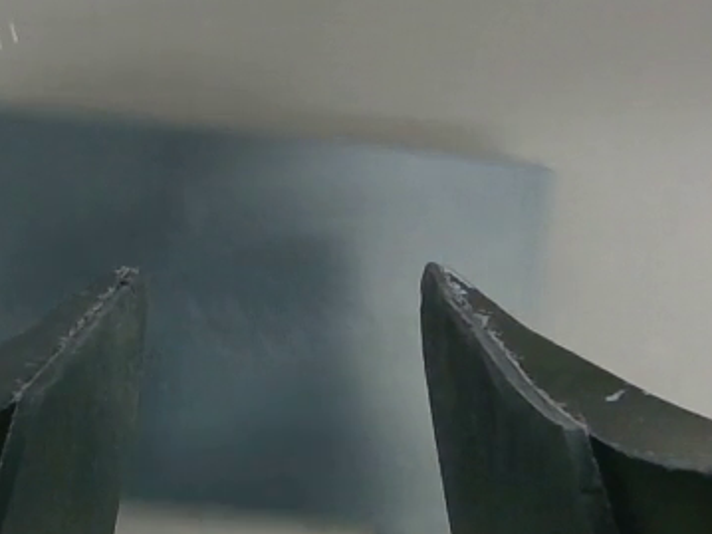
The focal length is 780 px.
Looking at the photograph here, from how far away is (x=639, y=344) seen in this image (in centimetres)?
24.0

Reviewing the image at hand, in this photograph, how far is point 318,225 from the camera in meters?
0.201

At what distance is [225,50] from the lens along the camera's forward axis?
0.221m

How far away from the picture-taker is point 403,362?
20.5 cm

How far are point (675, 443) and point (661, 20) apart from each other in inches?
7.87

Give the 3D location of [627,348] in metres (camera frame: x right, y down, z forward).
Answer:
(0.079, 0.023, 0.239)

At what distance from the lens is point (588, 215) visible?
0.237 metres

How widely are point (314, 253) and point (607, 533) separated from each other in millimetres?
139

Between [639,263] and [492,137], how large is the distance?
0.187 ft

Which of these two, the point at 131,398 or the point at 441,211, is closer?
the point at 131,398

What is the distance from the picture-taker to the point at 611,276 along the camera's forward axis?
238 millimetres

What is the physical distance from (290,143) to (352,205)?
0.074 feet

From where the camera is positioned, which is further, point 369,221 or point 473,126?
point 473,126

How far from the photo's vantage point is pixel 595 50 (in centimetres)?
23.7

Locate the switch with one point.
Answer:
(246,306)

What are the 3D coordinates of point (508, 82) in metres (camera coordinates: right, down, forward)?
(0.045, -0.056, 0.233)

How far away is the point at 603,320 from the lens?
0.781 feet

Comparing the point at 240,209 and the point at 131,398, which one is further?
the point at 240,209
